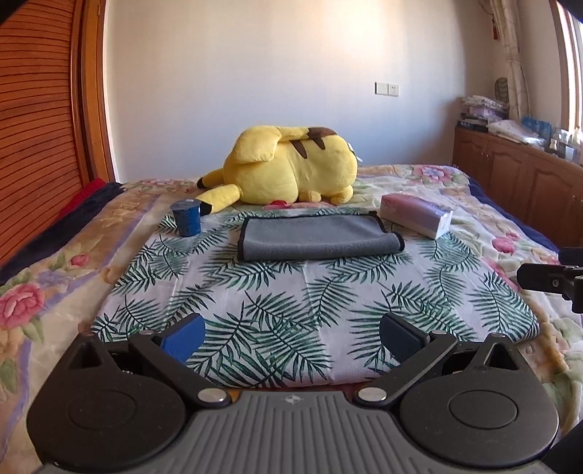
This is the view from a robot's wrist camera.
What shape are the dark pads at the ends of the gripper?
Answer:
Round, like discs
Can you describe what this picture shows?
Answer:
A robot's gripper faces a bed with floral bedding, where a leaf-print cloth holds a plush toy, a dark cup, a soft pack and a flat grey item, with wooden furniture to the sides.
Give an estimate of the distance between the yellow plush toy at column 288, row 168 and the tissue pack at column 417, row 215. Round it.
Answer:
36 centimetres
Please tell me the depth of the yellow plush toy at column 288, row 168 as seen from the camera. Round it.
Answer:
71 centimetres
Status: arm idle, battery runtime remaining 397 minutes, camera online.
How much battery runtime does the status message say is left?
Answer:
397 minutes
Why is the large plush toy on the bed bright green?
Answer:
The plush toy isn't green; it is yellow with brown markings.
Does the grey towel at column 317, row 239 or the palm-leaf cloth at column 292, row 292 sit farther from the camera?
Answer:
the grey towel
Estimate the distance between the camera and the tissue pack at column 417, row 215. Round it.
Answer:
53 centimetres
